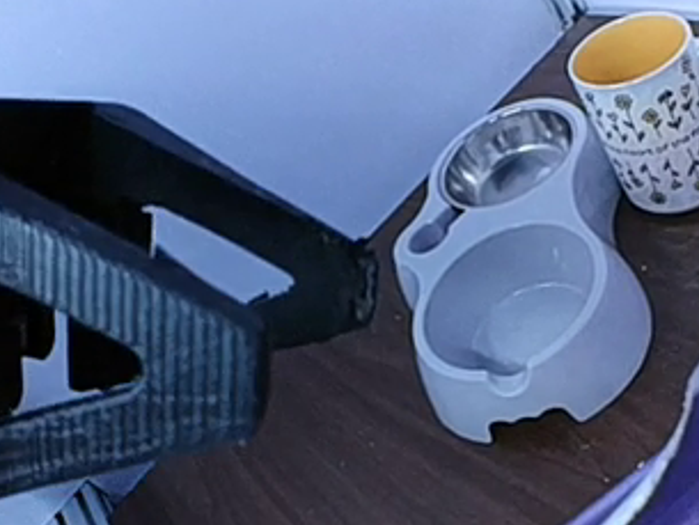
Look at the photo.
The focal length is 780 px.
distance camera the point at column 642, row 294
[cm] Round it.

47cm

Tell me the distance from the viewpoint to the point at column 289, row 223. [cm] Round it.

15cm

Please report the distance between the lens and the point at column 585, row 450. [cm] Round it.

43cm

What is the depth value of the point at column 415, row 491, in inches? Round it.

19in

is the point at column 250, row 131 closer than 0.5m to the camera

No

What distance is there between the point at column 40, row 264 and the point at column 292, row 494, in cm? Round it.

49cm

